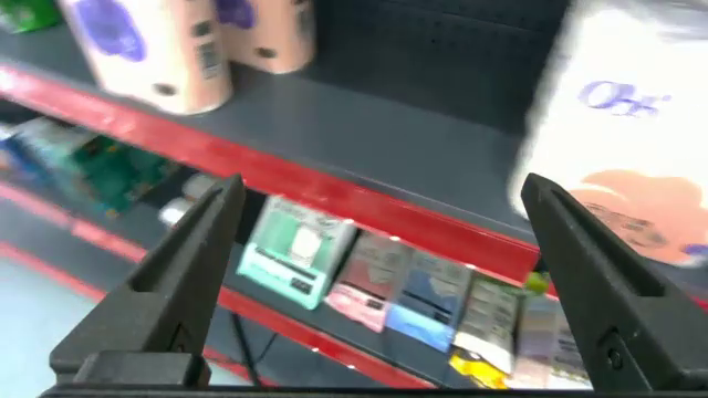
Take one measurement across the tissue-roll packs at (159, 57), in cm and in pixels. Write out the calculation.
True size ≈ 15.7 cm
Opposite edges: (86, 57), (225, 57)
Size in the image = 225 − 86 = 139 px
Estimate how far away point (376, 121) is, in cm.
39.6
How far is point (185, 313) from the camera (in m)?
0.083
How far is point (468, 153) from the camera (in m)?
0.365
